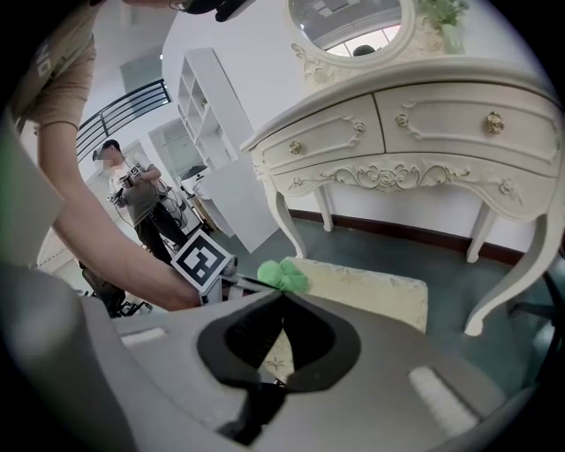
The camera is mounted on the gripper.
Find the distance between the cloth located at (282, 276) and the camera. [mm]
roughly 281 millimetres

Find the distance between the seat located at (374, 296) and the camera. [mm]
roughly 186 millimetres

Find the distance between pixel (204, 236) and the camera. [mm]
roughly 171 millimetres

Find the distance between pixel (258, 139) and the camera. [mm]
roughly 389 millimetres

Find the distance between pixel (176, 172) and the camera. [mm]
roughly 3309 millimetres

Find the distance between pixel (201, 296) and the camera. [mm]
roughly 144 millimetres

